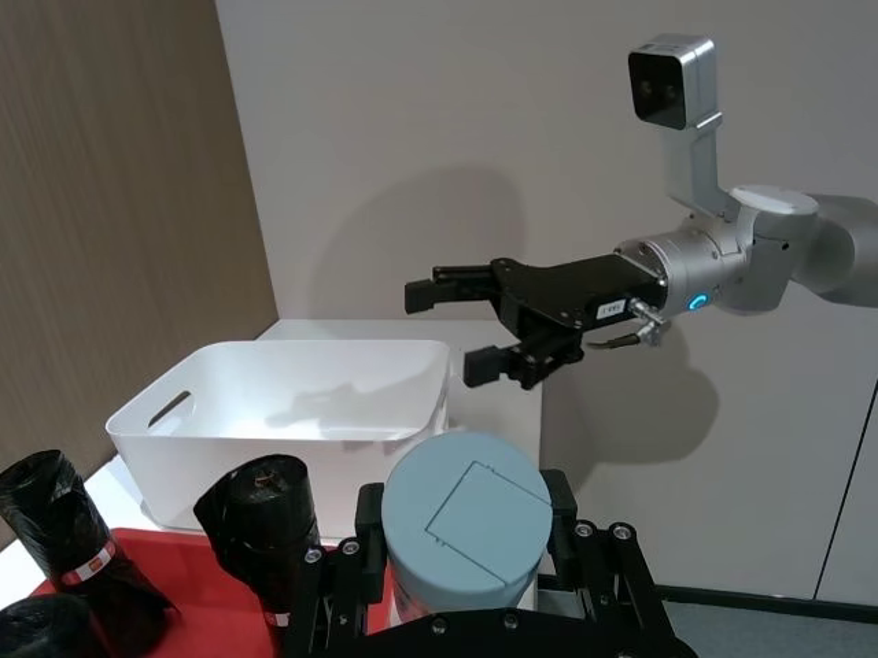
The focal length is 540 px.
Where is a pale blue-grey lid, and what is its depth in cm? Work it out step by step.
Pixel: (461, 516)
Opposite edges: (383, 525), (552, 513)
Apparent size = √((552 − 383)² + (525 − 513)²) = 169 px
Physical size ≈ 4.9 cm
Distance from the camera = focal length × physical size ÷ apparent size = 540 × 4.9 ÷ 169 = 15.7 cm
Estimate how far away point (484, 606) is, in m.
0.151
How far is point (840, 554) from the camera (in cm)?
104.6
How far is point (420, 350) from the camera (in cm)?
61.5
